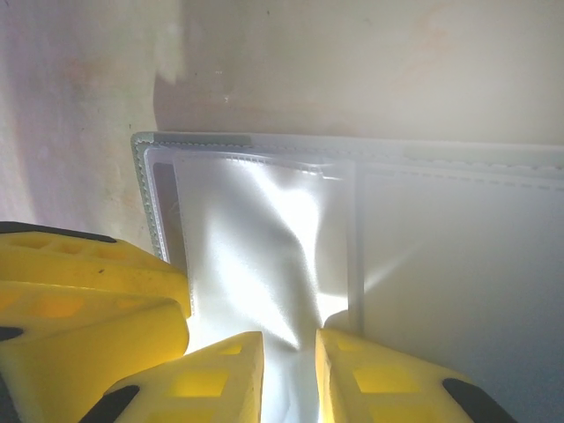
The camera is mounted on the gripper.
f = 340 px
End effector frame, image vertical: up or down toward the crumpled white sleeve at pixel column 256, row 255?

up

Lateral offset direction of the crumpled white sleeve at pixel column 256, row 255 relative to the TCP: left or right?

left

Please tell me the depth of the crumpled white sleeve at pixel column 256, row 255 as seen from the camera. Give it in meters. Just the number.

0.100

